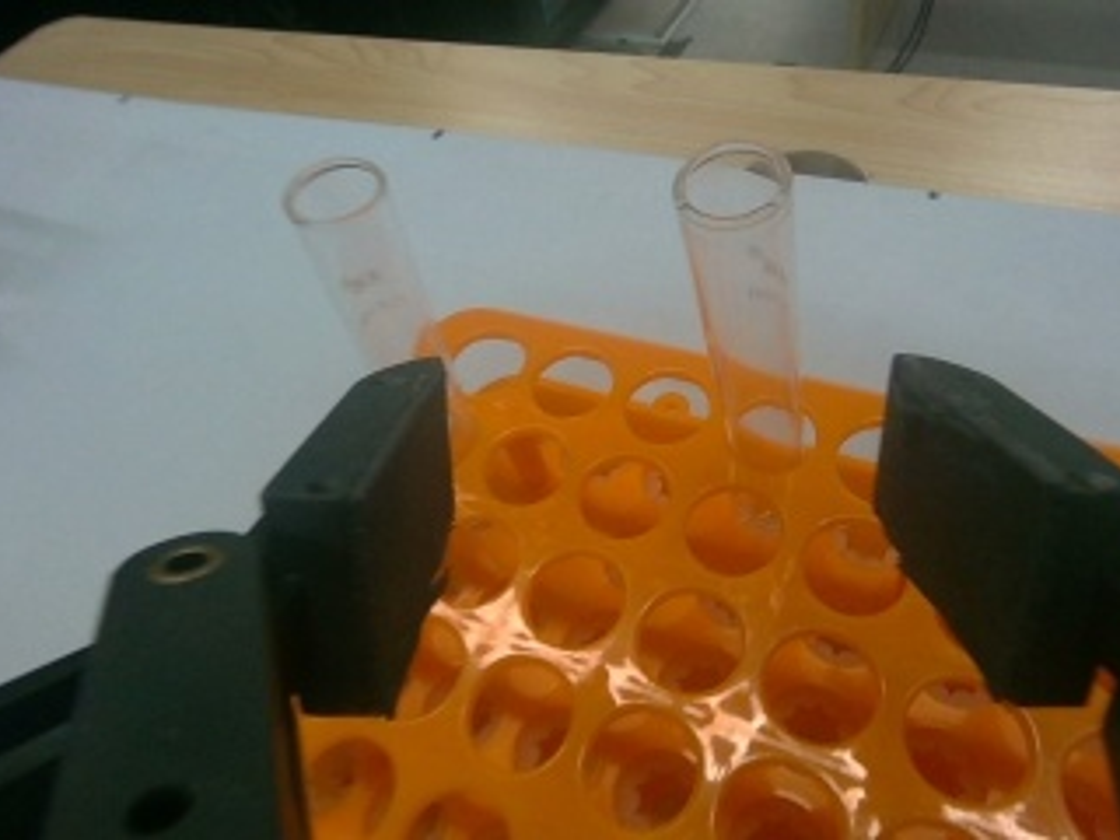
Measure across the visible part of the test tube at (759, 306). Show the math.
Actual size ~ 1.3 cm
Opposite edges: (701, 310), (792, 305)
Apparent size = sqrt((792 - 701)**2 + (310 - 305)**2) = 91 px
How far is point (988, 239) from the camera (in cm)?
23.7
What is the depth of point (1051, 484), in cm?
7.1
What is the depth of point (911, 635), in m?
0.125
